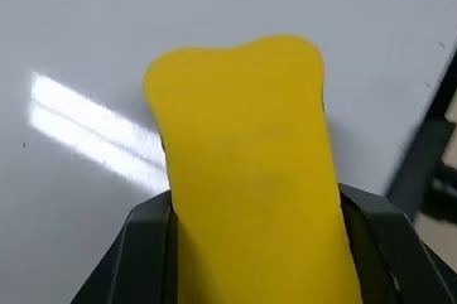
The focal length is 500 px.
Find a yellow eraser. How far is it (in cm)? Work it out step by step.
Pixel: (269, 292)
Edge pixels: (178, 226), (340, 205)
Apparent size = sqrt((340 - 178)^2 + (226 - 205)^2) = 163 px
Real size ≈ 2.9 cm
Distance from the camera = focal length * real size / apparent size = 500 * 2.9 / 163 = 8.9 cm
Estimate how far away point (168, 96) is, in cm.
10.2
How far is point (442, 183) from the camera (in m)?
0.11
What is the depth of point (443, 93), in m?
0.12
